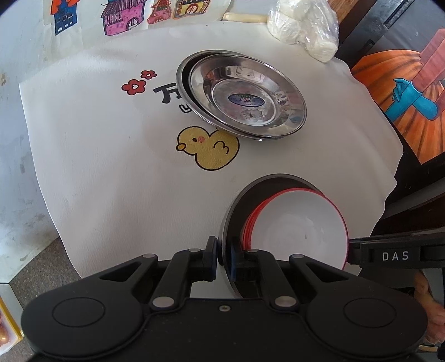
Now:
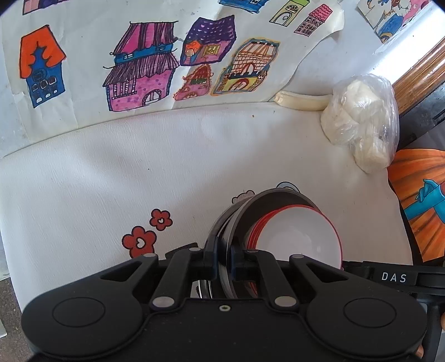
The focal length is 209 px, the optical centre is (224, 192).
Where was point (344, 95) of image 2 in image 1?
[277, 3]
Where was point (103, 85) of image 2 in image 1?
[101, 16]
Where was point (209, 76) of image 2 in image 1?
[168, 4]
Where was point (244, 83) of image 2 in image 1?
[195, 7]
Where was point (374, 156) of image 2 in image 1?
[321, 43]
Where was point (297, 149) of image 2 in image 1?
[248, 41]
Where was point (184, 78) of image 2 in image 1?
[152, 6]
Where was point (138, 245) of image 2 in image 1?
[134, 87]
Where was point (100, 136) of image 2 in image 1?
[101, 47]
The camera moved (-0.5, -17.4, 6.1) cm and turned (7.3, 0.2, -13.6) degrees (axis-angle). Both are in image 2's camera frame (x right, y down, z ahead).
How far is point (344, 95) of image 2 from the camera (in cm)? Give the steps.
In image 1: (277, 3)
Lens distortion: too large to triangulate
Depth by eye: about 30.8 cm
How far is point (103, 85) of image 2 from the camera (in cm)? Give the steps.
In image 1: (101, 16)
Lens distortion: too large to triangulate
Depth by eye: about 15.9 cm
